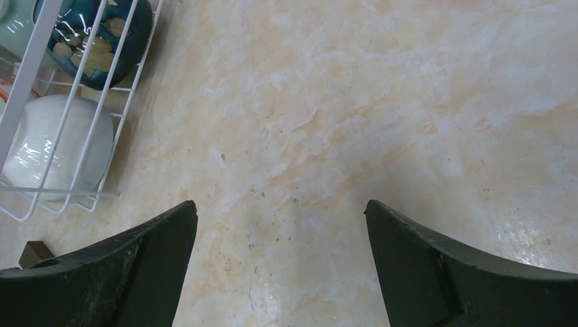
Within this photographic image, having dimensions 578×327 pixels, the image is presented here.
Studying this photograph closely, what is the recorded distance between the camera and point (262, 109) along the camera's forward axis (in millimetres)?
254

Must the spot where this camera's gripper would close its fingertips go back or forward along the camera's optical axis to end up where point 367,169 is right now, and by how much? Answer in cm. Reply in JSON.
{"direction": "forward", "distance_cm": 5.2}

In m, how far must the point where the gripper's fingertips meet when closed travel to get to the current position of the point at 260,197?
0.089

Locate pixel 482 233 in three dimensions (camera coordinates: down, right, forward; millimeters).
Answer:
(38, 108, 163)

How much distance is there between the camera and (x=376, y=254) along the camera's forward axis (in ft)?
0.437

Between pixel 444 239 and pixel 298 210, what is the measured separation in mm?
131

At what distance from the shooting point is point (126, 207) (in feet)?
1.019

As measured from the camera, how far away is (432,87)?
7.58 inches

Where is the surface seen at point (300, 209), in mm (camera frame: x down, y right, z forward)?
(32, 9, 217)

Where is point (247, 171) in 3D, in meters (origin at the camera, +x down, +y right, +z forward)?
(0.005, -0.035, 0.247)

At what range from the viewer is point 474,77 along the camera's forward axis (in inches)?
7.18

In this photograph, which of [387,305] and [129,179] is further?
[129,179]

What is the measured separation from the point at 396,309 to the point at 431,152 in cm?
10.9

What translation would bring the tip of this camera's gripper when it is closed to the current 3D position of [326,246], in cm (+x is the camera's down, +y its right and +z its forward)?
(3.6, 2.9, 5.4)

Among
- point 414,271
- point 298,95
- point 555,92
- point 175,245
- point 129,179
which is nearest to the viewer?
point 414,271

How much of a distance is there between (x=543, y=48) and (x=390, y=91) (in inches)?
3.41

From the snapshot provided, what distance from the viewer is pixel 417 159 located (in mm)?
188

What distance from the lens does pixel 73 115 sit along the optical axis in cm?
28.0

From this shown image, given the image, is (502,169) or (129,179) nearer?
(502,169)

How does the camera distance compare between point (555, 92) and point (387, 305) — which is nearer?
point (387, 305)

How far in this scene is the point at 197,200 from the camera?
26.6cm

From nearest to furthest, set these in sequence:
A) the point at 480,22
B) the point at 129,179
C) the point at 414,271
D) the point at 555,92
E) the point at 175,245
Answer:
1. the point at 414,271
2. the point at 175,245
3. the point at 555,92
4. the point at 480,22
5. the point at 129,179

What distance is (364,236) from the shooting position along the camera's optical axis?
7.57 inches

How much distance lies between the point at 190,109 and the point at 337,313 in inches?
8.95

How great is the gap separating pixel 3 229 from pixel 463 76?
1.971ft

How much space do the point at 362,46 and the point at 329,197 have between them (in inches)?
4.59

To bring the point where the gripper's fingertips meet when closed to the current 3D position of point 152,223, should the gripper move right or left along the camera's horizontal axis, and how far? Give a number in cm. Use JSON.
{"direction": "left", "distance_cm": 4.6}
